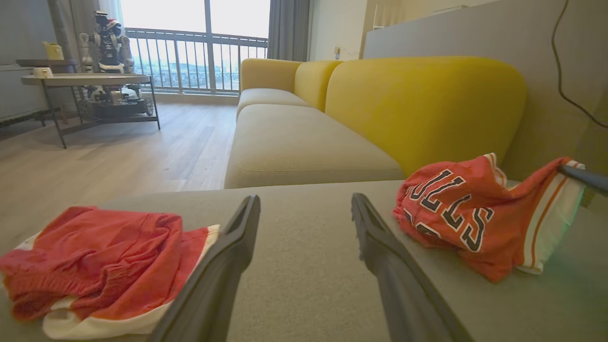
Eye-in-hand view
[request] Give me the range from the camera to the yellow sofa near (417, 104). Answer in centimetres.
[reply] 76.3
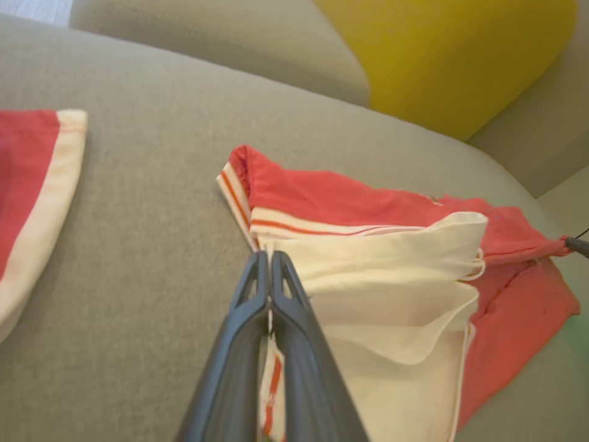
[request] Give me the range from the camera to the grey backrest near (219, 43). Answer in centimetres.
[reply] 46.8
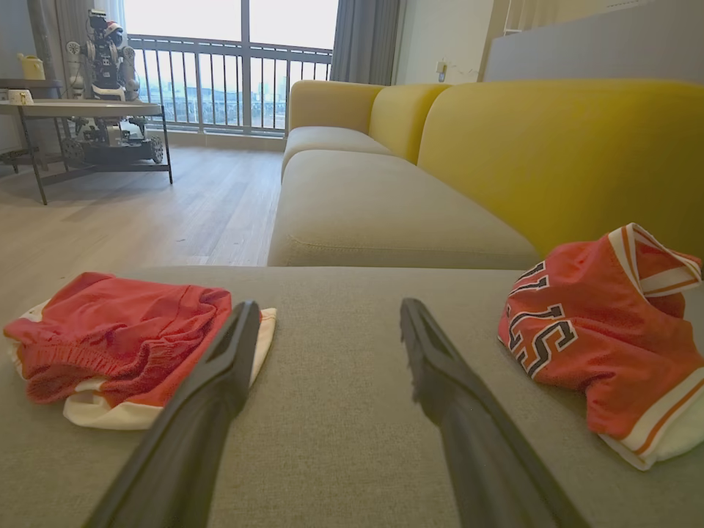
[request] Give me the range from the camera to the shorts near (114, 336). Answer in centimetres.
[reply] 26.7
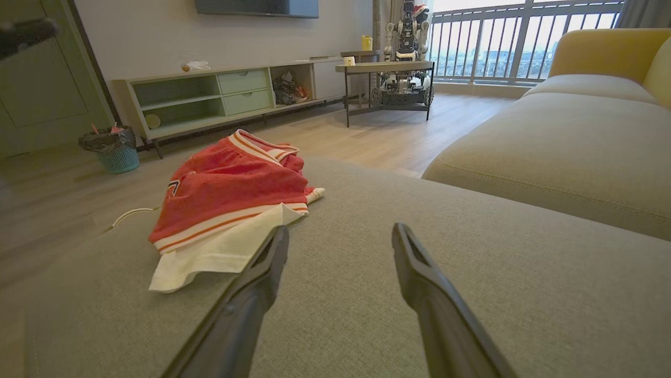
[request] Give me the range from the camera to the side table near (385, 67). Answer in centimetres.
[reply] 194.6
